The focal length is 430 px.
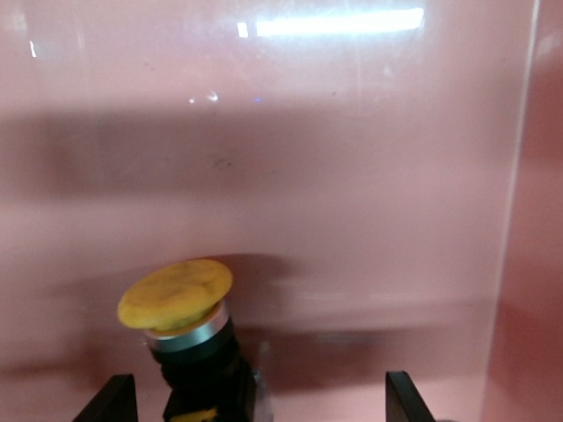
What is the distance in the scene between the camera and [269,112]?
144 millimetres

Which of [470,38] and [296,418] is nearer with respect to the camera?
[470,38]

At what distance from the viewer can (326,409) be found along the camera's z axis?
0.178 metres

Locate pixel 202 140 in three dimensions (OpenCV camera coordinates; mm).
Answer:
(-27, -24, 147)

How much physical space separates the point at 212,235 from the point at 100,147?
49 millimetres

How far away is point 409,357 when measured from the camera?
6.71 inches

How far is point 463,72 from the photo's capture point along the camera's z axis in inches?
5.47

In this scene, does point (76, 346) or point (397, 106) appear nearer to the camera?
point (397, 106)

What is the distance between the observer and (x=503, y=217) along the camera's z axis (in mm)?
150

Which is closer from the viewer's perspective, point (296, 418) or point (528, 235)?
point (528, 235)

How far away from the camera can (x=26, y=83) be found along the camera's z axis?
0.468 feet

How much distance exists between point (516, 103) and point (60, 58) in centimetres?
15.0

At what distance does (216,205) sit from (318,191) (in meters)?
0.037

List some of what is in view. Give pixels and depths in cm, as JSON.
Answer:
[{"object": "button", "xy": [200, 368], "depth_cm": 14.0}]

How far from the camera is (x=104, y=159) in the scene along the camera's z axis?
0.149 metres

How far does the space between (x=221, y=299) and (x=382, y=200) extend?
67 millimetres

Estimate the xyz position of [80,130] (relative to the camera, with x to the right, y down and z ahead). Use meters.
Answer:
(-0.069, -0.027, 0.147)

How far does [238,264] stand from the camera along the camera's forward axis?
0.525 feet
